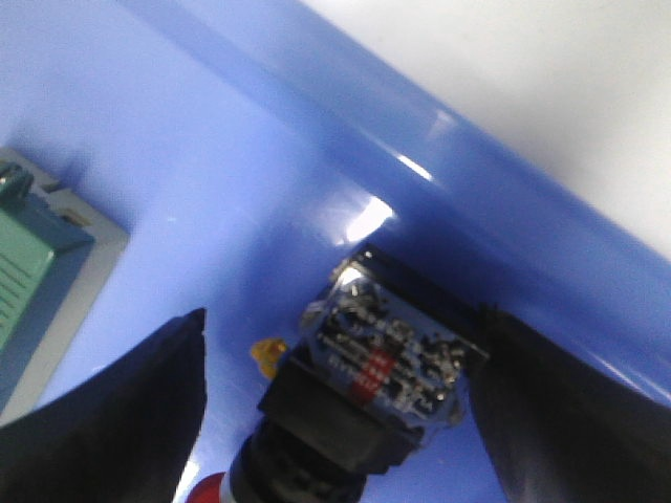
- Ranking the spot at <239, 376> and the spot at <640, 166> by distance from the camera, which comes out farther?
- The spot at <239, 376>
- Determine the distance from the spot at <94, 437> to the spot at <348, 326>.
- 0.050 meters
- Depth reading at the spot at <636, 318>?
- 0.096 meters
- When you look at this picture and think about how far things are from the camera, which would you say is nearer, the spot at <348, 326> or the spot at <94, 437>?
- The spot at <94, 437>
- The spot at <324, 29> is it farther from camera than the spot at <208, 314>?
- No
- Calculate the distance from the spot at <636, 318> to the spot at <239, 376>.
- 0.100 meters
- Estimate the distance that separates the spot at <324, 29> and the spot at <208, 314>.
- 0.084 meters
